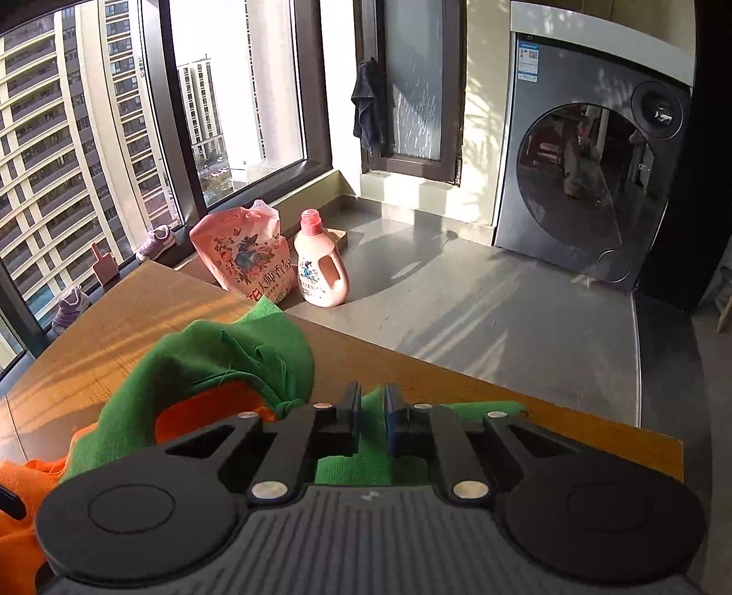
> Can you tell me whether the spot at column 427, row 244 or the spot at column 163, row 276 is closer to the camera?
spot at column 163, row 276
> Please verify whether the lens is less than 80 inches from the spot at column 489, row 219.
Yes.
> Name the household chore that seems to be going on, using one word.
Laundry
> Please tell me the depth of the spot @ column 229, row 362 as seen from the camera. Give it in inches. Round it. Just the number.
8
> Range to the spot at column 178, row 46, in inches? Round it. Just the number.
26
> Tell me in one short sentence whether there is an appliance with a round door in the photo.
Yes, there is an appliance with a round door against the wall.
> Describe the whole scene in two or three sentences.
Green and orange fabric lies on a brown wooden surface, with a dark two-armed gripper in the foreground. Behind it is a sunlit room with a grey floor, a pink bottle, a patterned bag and a front-loading machine. Large windows on the left look out on tall buildings, and small shoes sit along the sill.
